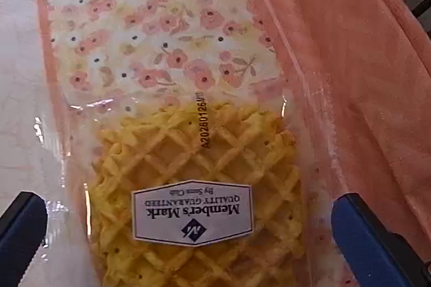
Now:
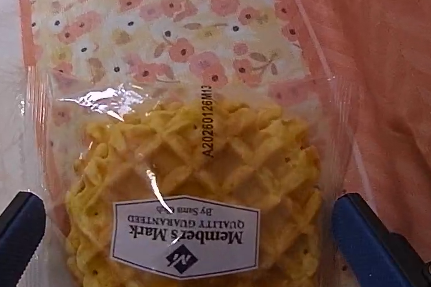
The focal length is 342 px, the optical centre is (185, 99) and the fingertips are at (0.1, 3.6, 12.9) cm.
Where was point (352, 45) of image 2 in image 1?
[318, 47]
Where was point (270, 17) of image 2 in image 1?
[249, 28]
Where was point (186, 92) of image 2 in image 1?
[181, 93]
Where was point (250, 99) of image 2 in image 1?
[233, 97]
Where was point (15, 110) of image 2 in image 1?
[39, 112]
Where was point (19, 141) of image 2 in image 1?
[42, 138]
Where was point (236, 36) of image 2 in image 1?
[221, 45]
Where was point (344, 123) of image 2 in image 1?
[314, 113]
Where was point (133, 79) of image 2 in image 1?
[137, 83]
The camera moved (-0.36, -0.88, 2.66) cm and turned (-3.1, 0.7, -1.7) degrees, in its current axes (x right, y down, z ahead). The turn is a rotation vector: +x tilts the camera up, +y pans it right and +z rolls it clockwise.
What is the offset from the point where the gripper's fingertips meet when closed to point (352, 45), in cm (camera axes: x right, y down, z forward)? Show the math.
Same point in image 1: (318, 47)
Lens distortion: too large to triangulate
Estimated depth ≈ 11.1 cm
Right of the camera ≈ 6.0 cm
Down from the camera ≈ -1.9 cm
From the fingertips = (right, down, depth) - fingertips = (6.0, -1.9, 11.1) - (0.1, 3.6, 12.9) = (5.9, -5.5, -1.8) cm
Between the fingers? no
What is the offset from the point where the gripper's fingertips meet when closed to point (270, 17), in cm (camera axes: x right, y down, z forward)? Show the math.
Same point in image 1: (249, 28)
Lens distortion: small
With the camera's turn undone = (249, 28) rotated by (3.1, -0.7, 1.7) degrees = (248, 11)
Parallax in x = 248 - 270 = -22 px
Pixels from centre = 248 - 185 = 63 px
Depth = (focal length · move right - pixels from centre · move ahead) / parallax = (342 · (-0.36) - 63 · 2.66) / (-22) = (-123.12 - 167.58) / (-22) = -290.7 / (-22) = 13.2 cm
Right of the camera ≈ 3.4 cm
Down from the camera ≈ -3.3 cm
From the fingertips = (right, down, depth) - fingertips = (3.4, -3.3, 13.2) - (0.1, 3.6, 12.9) = (3.3, -6.9, 0.3) cm
Between the fingers? no
